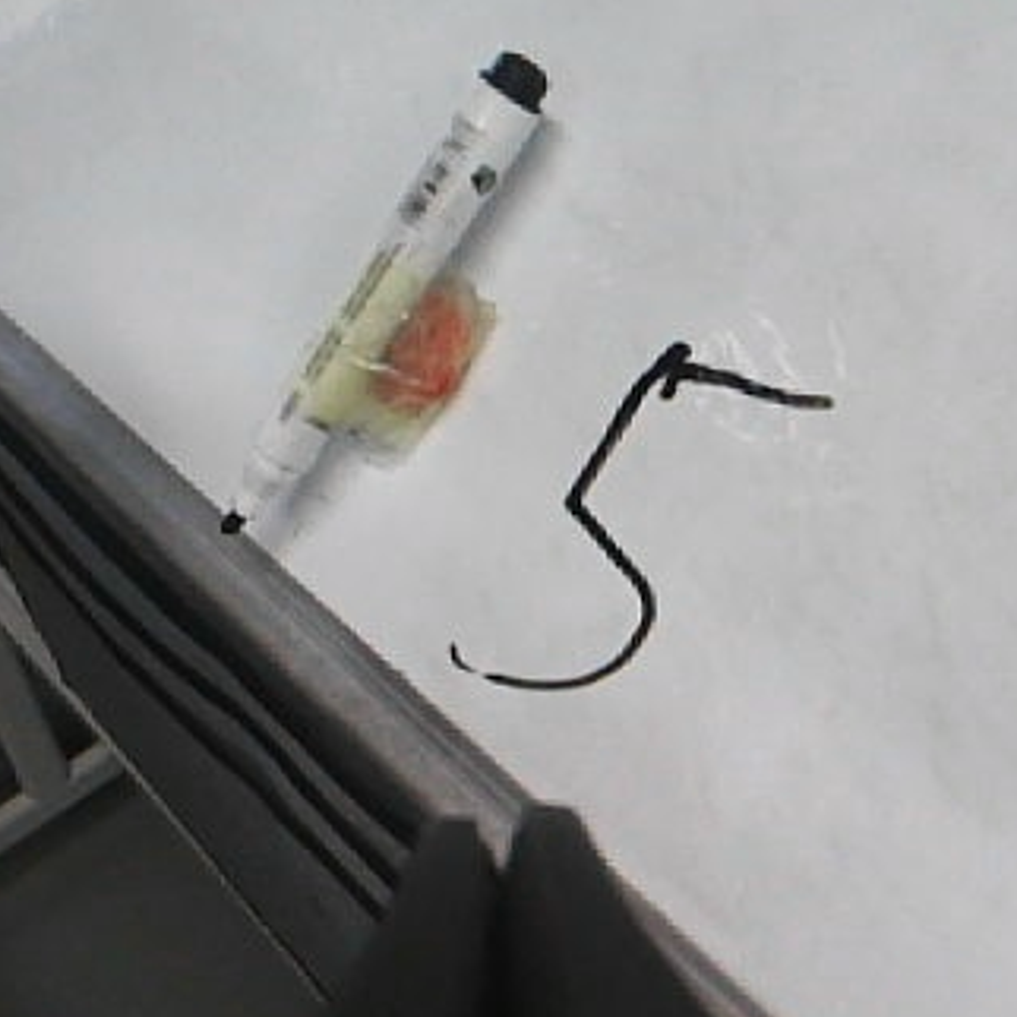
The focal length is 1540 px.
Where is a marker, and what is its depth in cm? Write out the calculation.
Pixel: (323, 405)
Endpoints: (265, 504), (534, 65)
Apparent size = √((534 − 265)² + (504 − 65)²) = 515 px
Real size ≈ 11.8 cm
Depth = focal length × real size / apparent size = 1540 × 11.8 / 515 = 35.3 cm
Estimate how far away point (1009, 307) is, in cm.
28.0
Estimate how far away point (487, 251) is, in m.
0.36
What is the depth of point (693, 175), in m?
0.32
